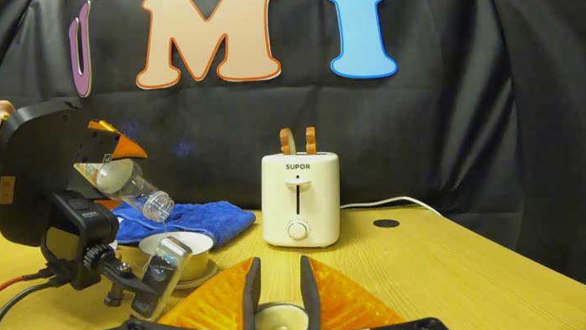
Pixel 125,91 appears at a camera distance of 59 centimeters.
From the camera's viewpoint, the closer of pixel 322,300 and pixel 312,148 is pixel 322,300.
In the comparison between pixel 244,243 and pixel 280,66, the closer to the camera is pixel 244,243.
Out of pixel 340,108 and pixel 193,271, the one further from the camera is pixel 340,108.
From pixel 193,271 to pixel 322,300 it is 23 centimeters.
